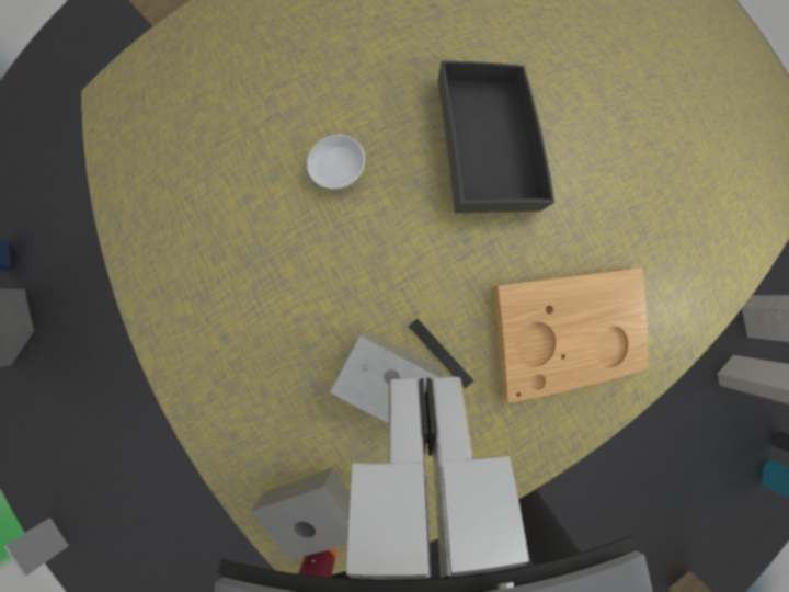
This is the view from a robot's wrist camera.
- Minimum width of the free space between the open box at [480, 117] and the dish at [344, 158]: 10.3 cm
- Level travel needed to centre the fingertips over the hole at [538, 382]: 16.9 cm
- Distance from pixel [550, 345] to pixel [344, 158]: 34.4 cm
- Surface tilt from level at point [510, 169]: 0°
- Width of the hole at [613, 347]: 5.5 cm
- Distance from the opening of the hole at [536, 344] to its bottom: 0.9 cm
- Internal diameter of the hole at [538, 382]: 2.0 cm
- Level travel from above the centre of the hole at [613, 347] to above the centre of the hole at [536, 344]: 11.6 cm
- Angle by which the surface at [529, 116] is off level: 89°
